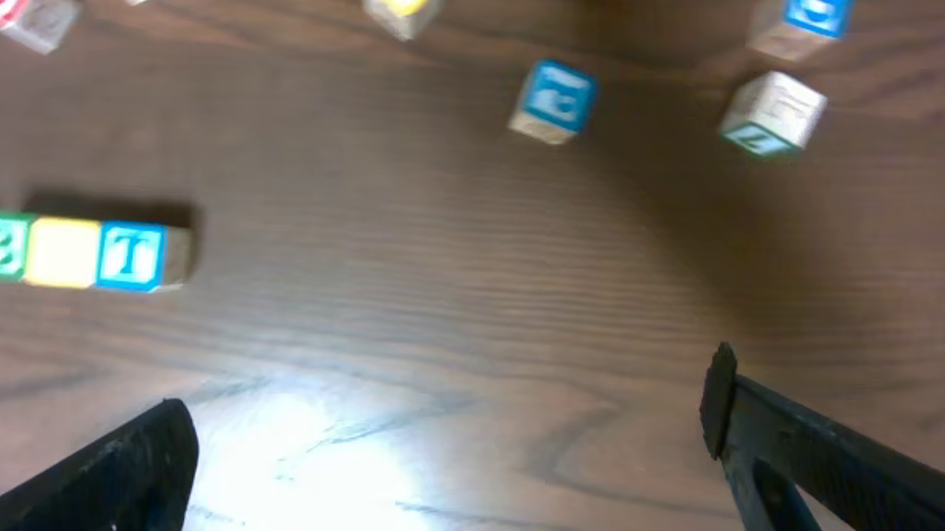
Input: How far is the yellow cube near (394, 8) laterally from where the fingertips are? Answer in inches. Answer in JSON. Use signs: + is left.
Output: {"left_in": 1.0}
Input: Along the approach vector, what's the offset from the TCP to the yellow cube near (394, 8)? Answer in inches. Answer in JSON.
Output: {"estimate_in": 8.2}
Input: Looking at the image, is the yellow block near (64, 239) situated on the gripper's left or right? Answer in JSON.
Output: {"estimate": "left"}
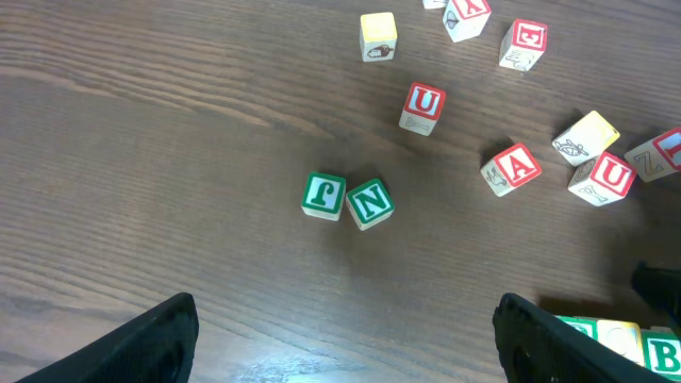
Input: How far is the yellow block near (379, 30) laterally from where the fingertips are? Answer in inches. Answer in JSON. Positive means left.
Output: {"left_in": -1.3}
Input: Along the approach vector, what's the offset from the TCP to the yellow block near (379, 30)? Answer in inches. Answer in JSON.
Output: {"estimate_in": 10.8}
Input: Looking at the image, is the green cube near (367, 198) situated on the gripper's left or right? Answer in JSON.
Output: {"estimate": "right"}
